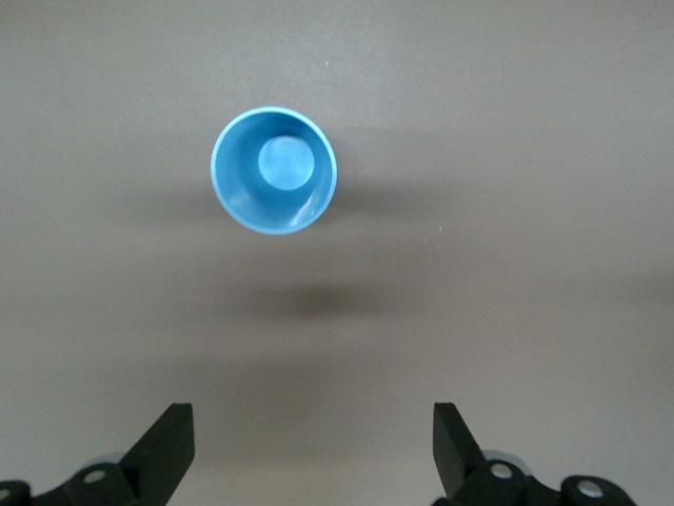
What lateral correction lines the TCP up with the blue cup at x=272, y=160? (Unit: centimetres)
left 5.1 centimetres
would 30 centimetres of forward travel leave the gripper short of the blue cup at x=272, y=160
no
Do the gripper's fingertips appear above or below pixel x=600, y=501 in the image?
above
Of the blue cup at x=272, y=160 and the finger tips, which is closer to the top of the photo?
the blue cup at x=272, y=160
